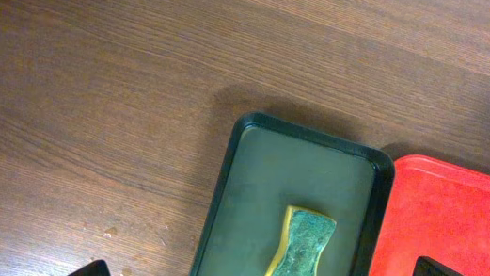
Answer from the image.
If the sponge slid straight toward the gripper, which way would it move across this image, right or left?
left
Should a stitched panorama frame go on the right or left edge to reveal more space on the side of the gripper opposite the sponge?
left
